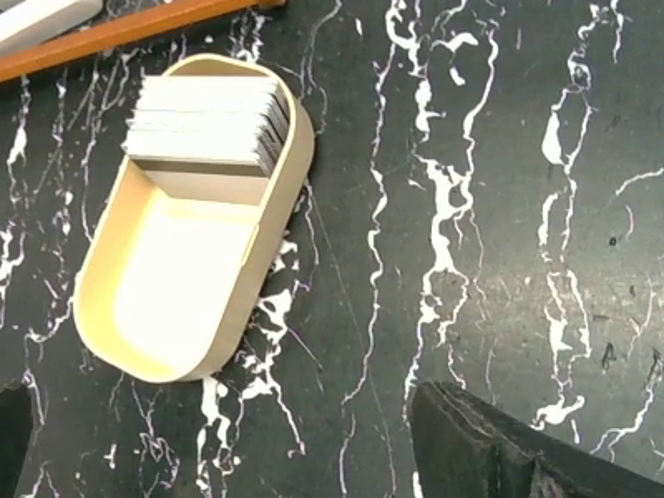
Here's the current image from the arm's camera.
Before grasping the tan tray at 175,269, does the gripper need to go left? True or false? true
Given the gripper's current pointing direction, how far ahead of the fingertips is the tan tray at 175,269 in centimeters? Digits only. 20.9
